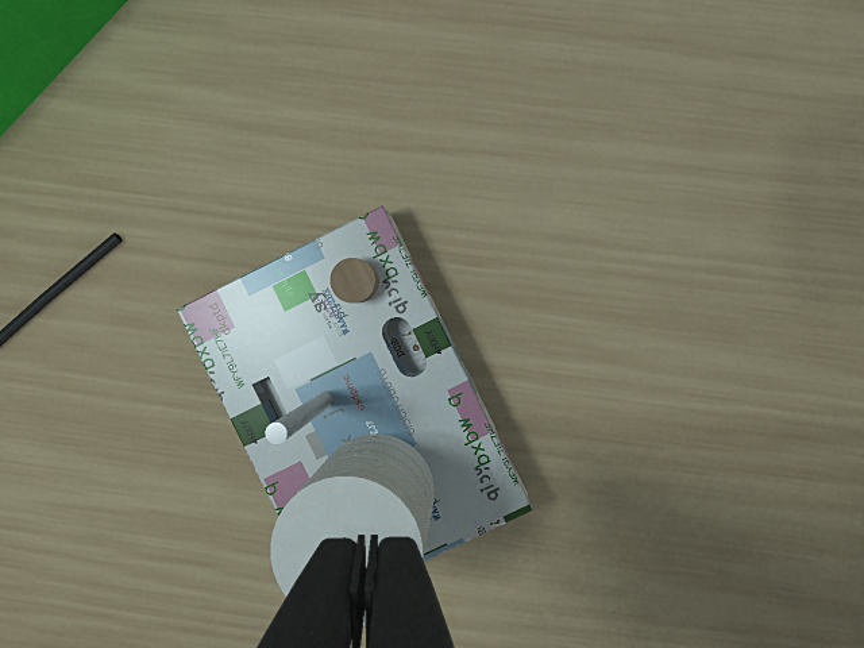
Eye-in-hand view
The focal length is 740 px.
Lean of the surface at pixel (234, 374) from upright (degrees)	90
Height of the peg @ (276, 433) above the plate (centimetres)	6.3
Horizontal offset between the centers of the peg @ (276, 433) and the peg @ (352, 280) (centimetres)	3.9
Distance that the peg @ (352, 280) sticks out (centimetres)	1.0
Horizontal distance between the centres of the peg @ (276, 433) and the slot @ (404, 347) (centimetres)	3.0
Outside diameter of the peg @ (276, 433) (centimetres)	0.5
